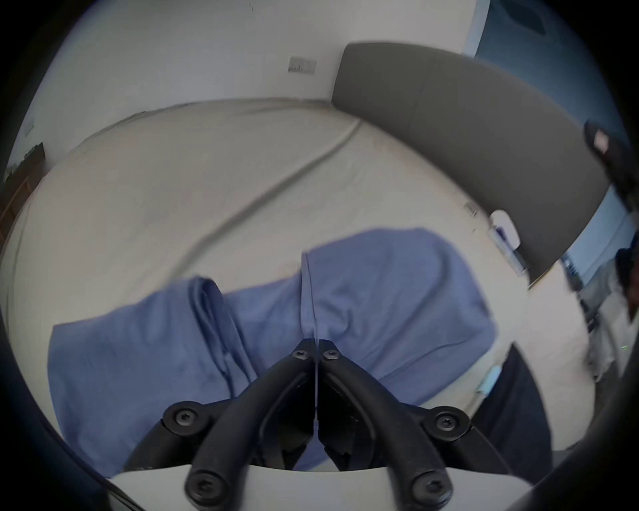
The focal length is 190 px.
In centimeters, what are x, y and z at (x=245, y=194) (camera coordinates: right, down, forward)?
(-10.5, -8.8, 24.7)

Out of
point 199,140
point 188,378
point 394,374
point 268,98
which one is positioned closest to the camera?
point 188,378

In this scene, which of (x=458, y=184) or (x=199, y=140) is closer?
(x=199, y=140)

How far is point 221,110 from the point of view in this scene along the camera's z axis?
568 millimetres

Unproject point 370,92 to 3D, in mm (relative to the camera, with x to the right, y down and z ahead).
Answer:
(267, -861, 724)

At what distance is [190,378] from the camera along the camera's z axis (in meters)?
0.105

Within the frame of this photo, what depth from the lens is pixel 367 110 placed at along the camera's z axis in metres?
0.795

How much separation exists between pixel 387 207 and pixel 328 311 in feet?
0.755

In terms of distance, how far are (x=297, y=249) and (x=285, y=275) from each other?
0.037 m

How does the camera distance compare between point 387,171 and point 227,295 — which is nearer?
point 227,295

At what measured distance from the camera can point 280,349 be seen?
0.137m

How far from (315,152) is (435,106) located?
0.567m

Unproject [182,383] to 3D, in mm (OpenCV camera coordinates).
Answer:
(-109, 101, 102)

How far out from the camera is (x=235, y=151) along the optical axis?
32.6 cm

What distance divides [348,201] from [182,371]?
0.991 ft

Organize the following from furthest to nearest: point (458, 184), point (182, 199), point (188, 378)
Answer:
point (458, 184) → point (182, 199) → point (188, 378)

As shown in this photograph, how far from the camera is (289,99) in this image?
3.071 feet

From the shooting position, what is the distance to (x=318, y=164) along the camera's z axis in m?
0.348

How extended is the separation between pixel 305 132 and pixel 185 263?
49.0cm

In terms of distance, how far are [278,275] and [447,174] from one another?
716 mm

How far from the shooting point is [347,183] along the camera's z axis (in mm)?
326

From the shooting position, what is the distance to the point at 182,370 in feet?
0.350

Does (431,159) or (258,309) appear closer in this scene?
(258,309)
